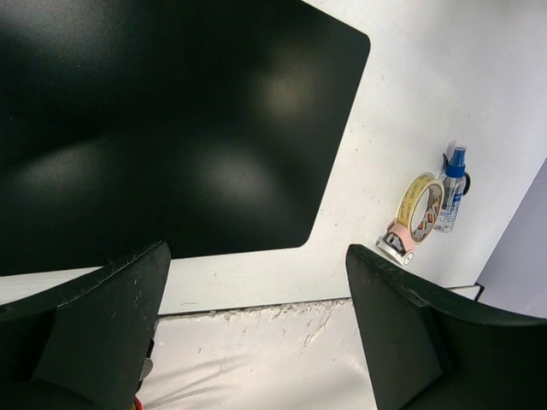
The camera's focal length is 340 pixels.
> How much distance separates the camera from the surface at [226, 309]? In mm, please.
From the viewpoint of this photo, the surface at [226, 309] is 345 millimeters away.
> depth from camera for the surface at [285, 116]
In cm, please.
The range from the camera to the surface at [285, 116] is 28.1 centimeters.
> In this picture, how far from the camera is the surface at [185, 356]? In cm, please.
The surface at [185, 356] is at a depth of 33.5 centimeters.
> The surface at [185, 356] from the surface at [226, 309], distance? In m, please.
The 3D distance between the surface at [185, 356] and the surface at [226, 309] comes to 0.061 meters.
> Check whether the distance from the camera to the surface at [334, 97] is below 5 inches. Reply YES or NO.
NO
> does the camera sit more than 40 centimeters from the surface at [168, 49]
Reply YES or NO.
NO
